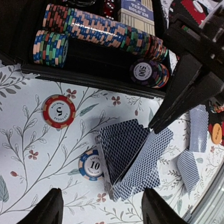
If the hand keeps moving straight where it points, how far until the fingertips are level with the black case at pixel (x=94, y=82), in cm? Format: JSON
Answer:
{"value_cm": 11.8}
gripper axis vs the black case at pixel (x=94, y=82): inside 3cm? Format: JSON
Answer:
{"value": false}
